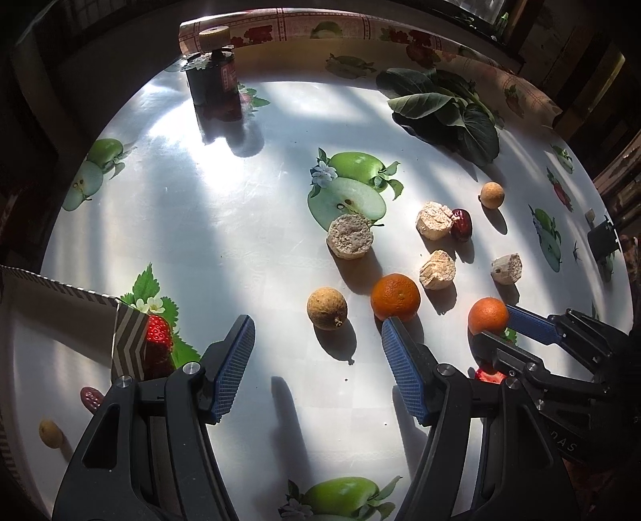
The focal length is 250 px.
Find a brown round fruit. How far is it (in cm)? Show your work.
Position in the image: (326, 308)
Edges: (327, 287), (327, 331)
Span in pixels = 331 - 287 = 44 px
Physical span ~ 2.5 cm
Distance = focal length * physical span / span in pixels = 250 * 2.5 / 44 = 14.2 cm
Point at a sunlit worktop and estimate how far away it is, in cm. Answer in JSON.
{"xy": [224, 223], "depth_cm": 16.9}
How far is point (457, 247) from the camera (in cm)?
18.1
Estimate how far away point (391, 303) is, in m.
0.136
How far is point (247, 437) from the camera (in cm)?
11.8
